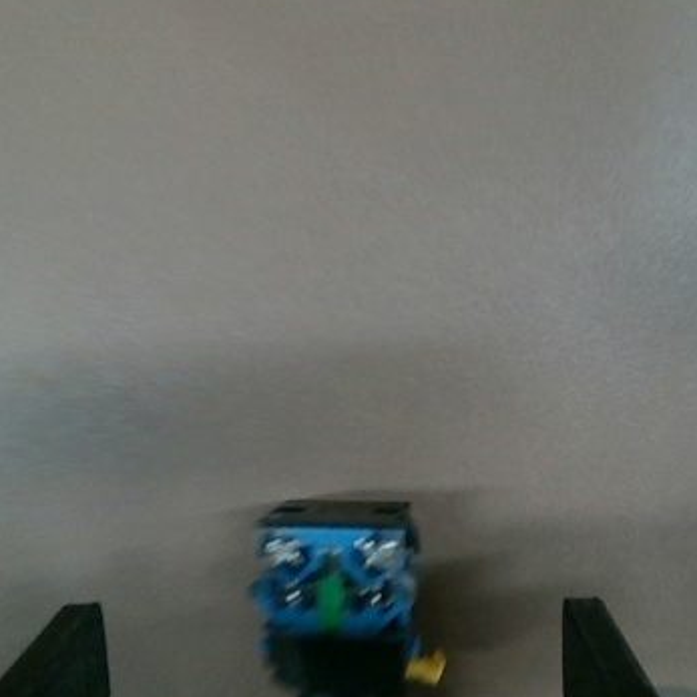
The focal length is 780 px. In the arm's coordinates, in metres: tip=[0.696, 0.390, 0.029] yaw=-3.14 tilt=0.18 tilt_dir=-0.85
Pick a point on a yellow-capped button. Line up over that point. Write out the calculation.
Yellow-capped button: pixel (338, 621)
Going straight down, the gripper lands at: (342, 601)
Error right in the image ≈ -0.001 m
Error up in the image ≈ -0.004 m
Image right, in the arm's axes = (cos(yaw), sin(yaw)) = (cos(-3.14), sin(-3.14)) = (-1.000, -0.002)
Image up, in the arm's axes = (-sin(yaw), cos(yaw)) = (0.002, -1.000)
Move = error right · image right + error up · image up = -0.001 · (-1.000, -0.002) + (-0.004) · (0.002, -1.000) = (0.001, 0.004) m
Target = tip + move = (0.696, 0.390) + (0.001, 0.004) = (0.697, 0.394) m
Length of the move = √(0.001² + 0.004²) = 0.004 m
Lined up before moving (within 0.02 m)? 0.004 < 0.02, so yes
